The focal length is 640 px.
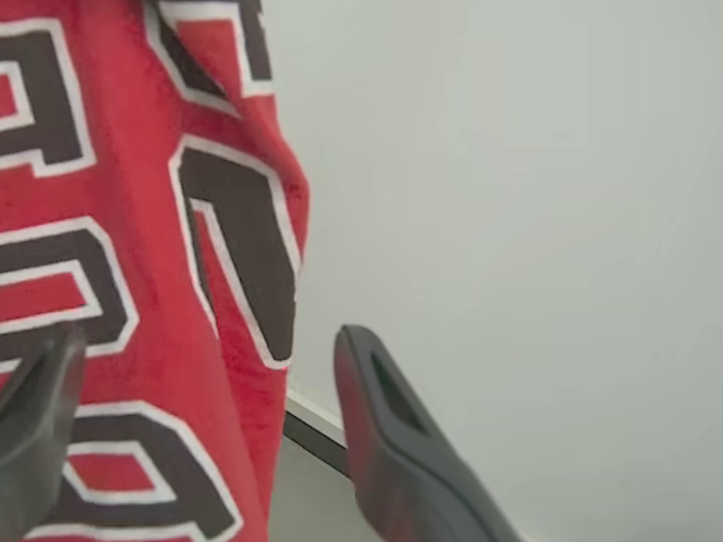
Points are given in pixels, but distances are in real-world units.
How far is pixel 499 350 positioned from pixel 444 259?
108 mm

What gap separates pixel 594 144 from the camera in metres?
0.60

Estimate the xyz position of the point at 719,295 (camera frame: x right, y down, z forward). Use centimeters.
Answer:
(28.5, 2.2, 58.5)

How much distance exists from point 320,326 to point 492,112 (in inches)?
12.08

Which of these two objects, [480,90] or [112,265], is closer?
[112,265]

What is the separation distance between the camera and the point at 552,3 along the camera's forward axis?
0.58 m

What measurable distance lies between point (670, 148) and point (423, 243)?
22.8cm

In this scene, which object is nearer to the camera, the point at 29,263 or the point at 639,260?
the point at 29,263

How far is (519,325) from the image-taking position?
2.192 feet

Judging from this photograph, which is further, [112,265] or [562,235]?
[562,235]

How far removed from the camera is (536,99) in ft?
2.00

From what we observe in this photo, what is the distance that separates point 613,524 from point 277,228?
67.2 centimetres

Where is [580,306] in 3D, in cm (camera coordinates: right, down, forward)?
(19.5, 3.3, 63.7)

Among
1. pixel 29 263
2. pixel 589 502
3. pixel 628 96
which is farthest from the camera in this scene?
pixel 589 502

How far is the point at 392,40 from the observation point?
65.3 cm

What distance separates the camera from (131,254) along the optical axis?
9.9cm

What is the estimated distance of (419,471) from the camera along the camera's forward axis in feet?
0.26

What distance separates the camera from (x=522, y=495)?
71.6cm

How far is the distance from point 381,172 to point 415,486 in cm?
62.8

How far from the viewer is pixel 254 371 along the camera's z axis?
0.12 meters

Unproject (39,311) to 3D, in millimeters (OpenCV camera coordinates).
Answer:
(-52, 6, 96)

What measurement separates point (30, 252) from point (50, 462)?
0.115 ft

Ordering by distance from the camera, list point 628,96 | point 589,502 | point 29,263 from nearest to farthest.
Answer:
point 29,263 < point 628,96 < point 589,502
